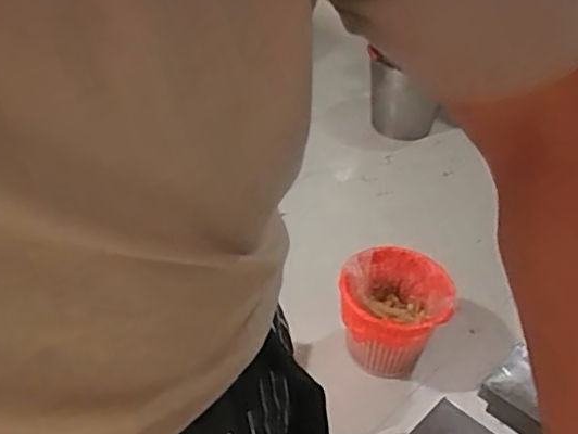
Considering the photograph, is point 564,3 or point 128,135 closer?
point 128,135

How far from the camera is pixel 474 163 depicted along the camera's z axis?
215.5cm

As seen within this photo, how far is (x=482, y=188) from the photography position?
2088 mm

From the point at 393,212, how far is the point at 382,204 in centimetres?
4.6

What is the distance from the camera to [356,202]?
2.190 meters

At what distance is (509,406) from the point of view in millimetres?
682

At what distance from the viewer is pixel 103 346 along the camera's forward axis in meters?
0.306

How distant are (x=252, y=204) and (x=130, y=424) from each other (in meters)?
0.131

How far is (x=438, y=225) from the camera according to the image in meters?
2.095

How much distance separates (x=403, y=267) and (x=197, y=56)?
1.424 m

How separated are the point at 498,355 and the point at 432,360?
0.577 ft

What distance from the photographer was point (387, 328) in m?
1.462

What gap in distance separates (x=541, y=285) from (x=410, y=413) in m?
1.255

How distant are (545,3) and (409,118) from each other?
6.628 feet

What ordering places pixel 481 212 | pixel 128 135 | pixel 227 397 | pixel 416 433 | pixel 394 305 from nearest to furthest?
pixel 128 135 → pixel 227 397 → pixel 416 433 → pixel 394 305 → pixel 481 212

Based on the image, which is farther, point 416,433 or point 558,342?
point 416,433

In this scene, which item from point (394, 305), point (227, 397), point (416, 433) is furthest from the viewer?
point (394, 305)

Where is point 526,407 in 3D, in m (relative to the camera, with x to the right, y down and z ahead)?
(0.244, 0.196, 0.671)

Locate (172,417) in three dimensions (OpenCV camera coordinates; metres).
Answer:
(-0.062, 0.106, 0.341)

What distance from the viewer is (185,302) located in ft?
1.063

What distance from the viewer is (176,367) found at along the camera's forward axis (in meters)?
0.329

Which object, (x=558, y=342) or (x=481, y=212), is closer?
(x=558, y=342)

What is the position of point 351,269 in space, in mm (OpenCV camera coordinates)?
(147, 125, 1551)
